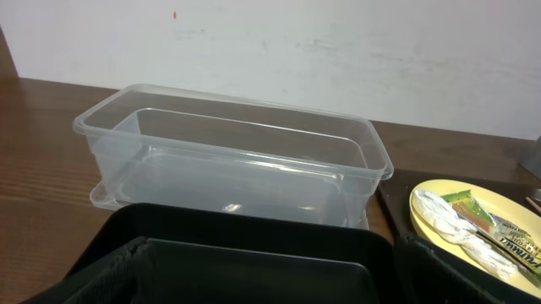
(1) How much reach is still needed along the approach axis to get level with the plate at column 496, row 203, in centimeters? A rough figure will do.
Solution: approx. 24 centimeters
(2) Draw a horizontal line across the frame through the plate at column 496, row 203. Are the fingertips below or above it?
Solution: below
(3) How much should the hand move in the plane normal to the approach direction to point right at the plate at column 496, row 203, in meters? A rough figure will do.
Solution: 0.31 meters to the right; 0.16 meters down
